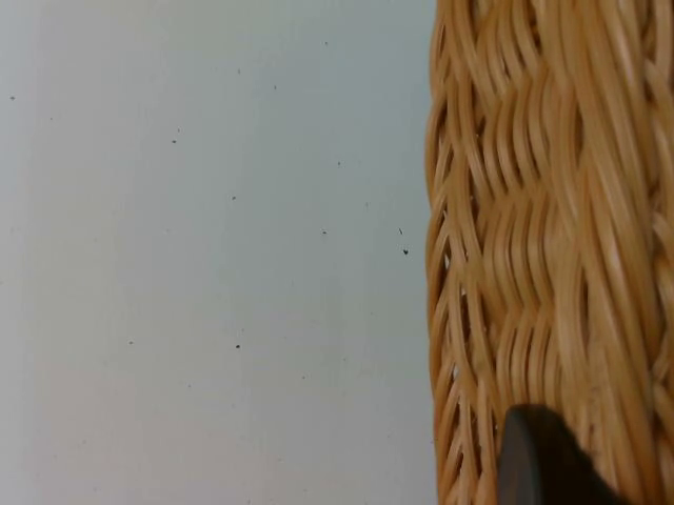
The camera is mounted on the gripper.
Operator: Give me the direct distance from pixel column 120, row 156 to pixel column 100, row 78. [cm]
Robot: Approx. 3.3 cm.
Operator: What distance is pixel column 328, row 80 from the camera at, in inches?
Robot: Approx. 12.4 in.
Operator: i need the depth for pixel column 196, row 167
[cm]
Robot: Approx. 27.3 cm.
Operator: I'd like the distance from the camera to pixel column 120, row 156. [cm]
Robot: Approx. 26.1 cm.
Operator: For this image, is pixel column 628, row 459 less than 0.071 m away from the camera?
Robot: No.
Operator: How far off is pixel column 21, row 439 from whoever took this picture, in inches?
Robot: Approx. 8.9 in.
